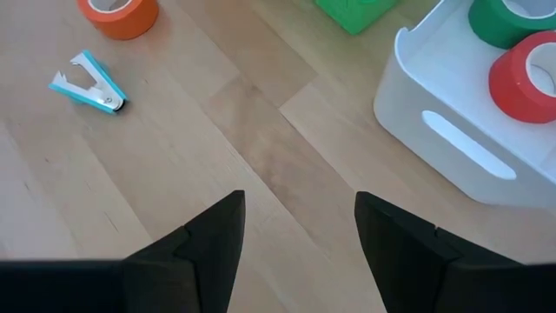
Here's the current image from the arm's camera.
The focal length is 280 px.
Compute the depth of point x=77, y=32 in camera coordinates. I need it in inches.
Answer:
11
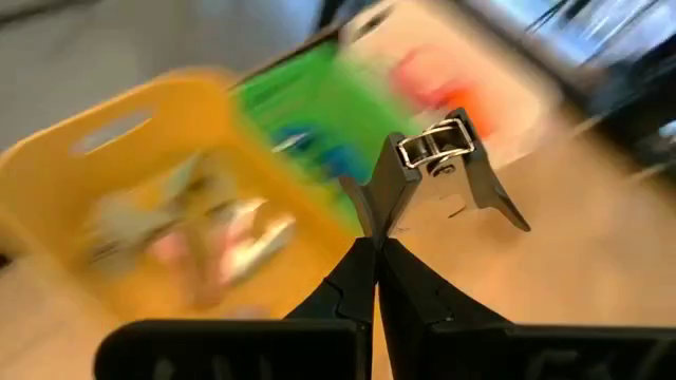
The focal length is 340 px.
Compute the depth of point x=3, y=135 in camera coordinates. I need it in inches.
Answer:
41
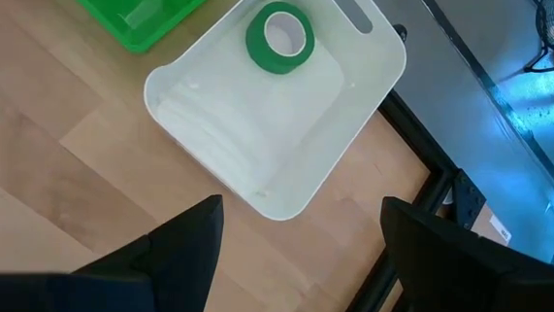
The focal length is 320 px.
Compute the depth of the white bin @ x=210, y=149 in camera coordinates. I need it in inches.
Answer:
11
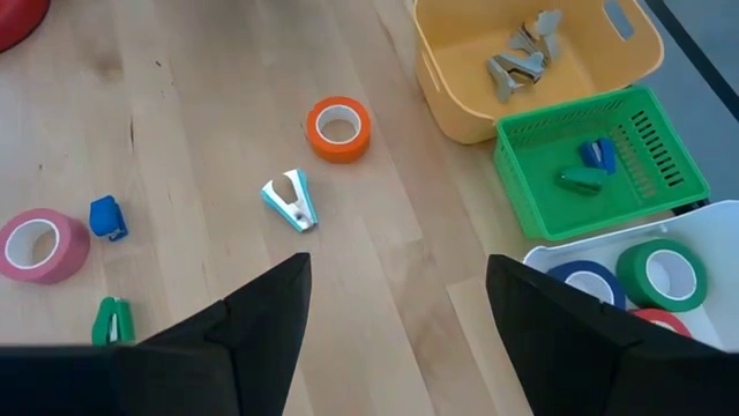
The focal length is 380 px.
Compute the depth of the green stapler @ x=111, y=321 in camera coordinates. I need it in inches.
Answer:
12
